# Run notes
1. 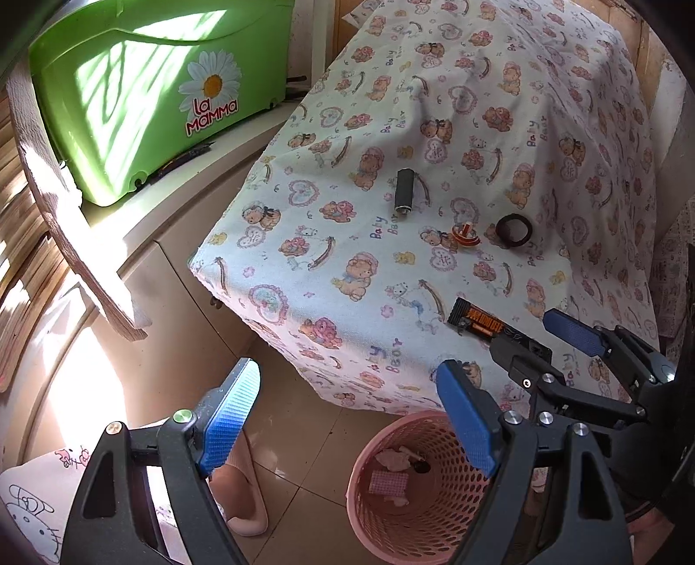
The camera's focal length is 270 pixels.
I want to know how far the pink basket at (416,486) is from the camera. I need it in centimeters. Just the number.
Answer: 43.1
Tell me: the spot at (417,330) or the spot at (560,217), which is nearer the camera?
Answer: spot at (417,330)
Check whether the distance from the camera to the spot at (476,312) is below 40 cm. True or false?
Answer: True.
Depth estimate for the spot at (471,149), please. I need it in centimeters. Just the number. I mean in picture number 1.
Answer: 23.3
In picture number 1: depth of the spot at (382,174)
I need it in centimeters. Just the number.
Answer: 26.1
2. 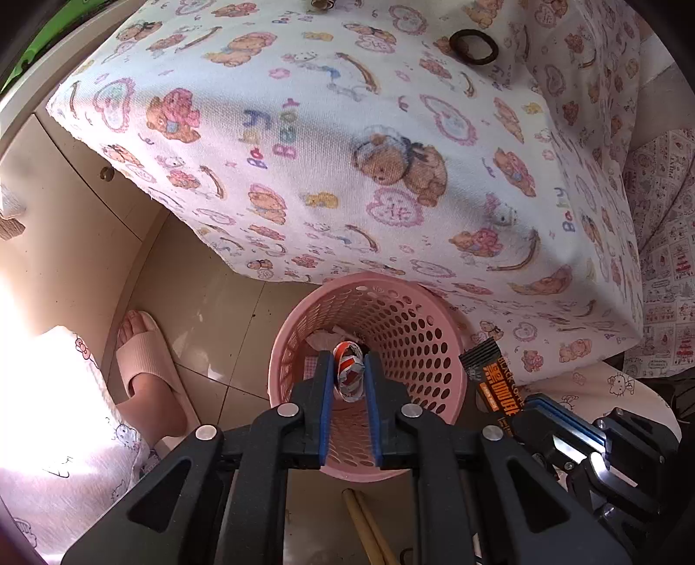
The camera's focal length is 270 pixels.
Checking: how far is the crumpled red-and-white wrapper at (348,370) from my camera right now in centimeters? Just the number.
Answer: 11.4
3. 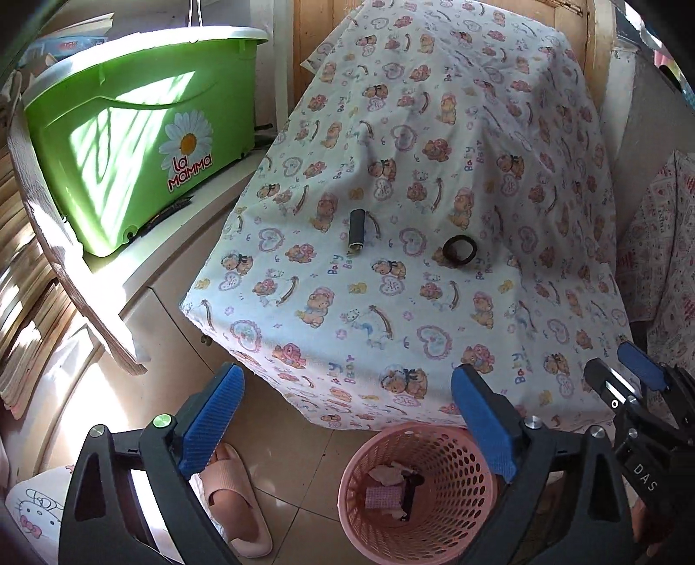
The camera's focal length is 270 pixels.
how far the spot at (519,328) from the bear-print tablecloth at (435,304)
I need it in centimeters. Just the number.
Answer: 9.3
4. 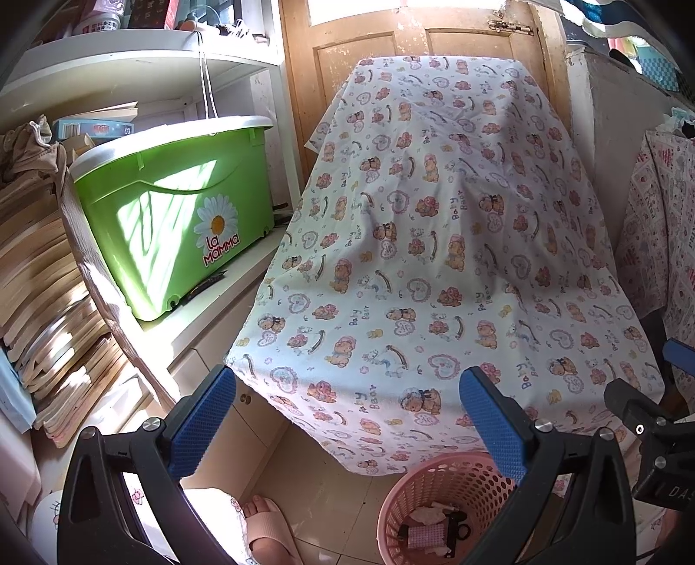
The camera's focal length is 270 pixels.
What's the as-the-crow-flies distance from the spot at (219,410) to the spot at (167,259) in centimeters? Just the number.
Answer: 35.2
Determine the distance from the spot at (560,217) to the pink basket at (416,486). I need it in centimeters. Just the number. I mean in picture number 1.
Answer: 54.3
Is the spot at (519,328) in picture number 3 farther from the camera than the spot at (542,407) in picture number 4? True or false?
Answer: True.
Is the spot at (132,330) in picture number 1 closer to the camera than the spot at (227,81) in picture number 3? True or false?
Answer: True.
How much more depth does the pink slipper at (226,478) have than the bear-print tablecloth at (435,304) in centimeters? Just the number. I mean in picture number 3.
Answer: 13.8
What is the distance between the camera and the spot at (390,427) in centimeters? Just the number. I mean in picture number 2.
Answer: 7.3
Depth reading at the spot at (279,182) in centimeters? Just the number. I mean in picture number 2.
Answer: 11.1
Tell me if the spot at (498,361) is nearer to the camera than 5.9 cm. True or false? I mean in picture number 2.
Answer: False.
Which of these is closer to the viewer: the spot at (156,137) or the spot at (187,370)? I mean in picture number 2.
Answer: spot at (156,137)
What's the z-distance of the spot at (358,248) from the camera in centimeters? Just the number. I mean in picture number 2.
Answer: 17.8
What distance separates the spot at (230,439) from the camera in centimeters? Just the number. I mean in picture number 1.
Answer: 7.7
